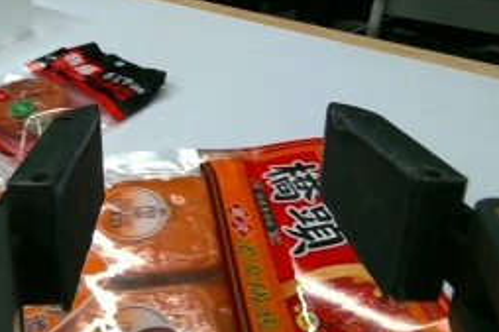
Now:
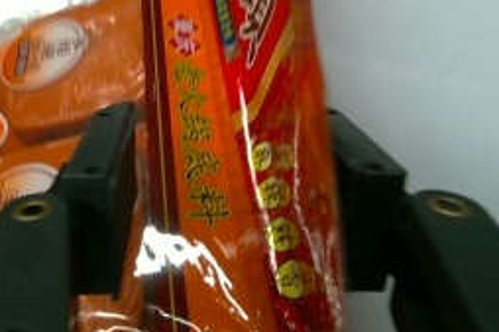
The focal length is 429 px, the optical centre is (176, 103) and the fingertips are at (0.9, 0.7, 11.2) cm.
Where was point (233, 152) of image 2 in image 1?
[285, 313]
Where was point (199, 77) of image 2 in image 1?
[254, 253]
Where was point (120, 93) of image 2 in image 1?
[201, 256]
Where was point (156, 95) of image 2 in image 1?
[228, 263]
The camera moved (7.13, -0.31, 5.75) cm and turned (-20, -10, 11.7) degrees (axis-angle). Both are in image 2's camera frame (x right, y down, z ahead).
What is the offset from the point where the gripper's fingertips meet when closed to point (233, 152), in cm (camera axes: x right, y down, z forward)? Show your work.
In image 1: (285, 313)
Lens distortion: small
With the camera's turn undone = (285, 313) rotated by (20, 10, -11.7) degrees = (380, 125)
Disparity in x = 380 - 233 = 147 px
Pixels from centre = 380 - 176 = 204 px
Depth = (focal length * move right - pixels from centre * move ahead) / disparity = (429 * 7.13 - 204 * 5.75) / 147 = (3058.77 - 1173) / 147 = 1885.77 / 147 = 12.8 cm
Right of the camera = (x - centre x) * depth / focal length = (233 - 176) * 12.8 / 429 = 1.7 cm
Down from the camera = (y - centre y) * depth / focal length = (152 - 103) * 12.8 / 429 = 1.5 cm
Offset = (right, down, depth) - fingertips = (1.7, 1.5, 12.8) - (0.9, 0.7, 11.2) = (0.8, 0.8, 1.6) cm
Between the fingers? maybe
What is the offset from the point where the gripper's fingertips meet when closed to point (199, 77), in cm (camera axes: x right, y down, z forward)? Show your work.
In image 1: (254, 253)
Lens distortion: small
With the camera's turn undone = (254, 253) rotated by (20, 10, -11.7) degrees = (343, 75)
Disparity in x = 343 - 199 = 144 px
Pixels from centre = 343 - 176 = 167 px
Depth = (focal length * move right - pixels from centre * move ahead) / disparity = (429 * 7.13 - 167 * 5.75) / 144 = (3058.77 - 960.25) / 144 = 2098.52 / 144 = 14.6 cm
Right of the camera = (x - centre x) * depth / focal length = (199 - 176) * 14.6 / 429 = 0.8 cm
Down from the camera = (y - centre y) * depth / focal length = (77 - 103) * 14.6 / 429 = -0.9 cm
Offset = (right, down, depth) - fingertips = (0.8, -0.9, 14.6) - (0.9, 0.7, 11.2) = (-0.1, -1.6, 3.4) cm
Between the fingers? no
